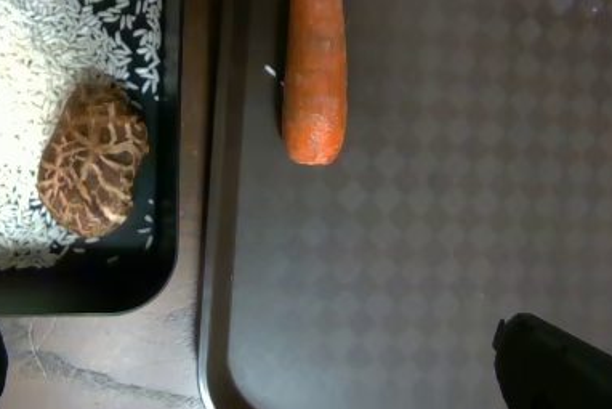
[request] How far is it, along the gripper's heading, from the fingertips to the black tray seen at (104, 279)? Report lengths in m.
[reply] 0.115 meters
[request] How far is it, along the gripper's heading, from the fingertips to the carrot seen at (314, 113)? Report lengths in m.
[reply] 0.139 meters
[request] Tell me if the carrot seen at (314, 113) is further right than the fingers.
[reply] Yes
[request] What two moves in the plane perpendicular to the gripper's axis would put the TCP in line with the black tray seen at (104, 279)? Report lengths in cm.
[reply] 6.6 centimeters to the left / 7.9 centimeters down
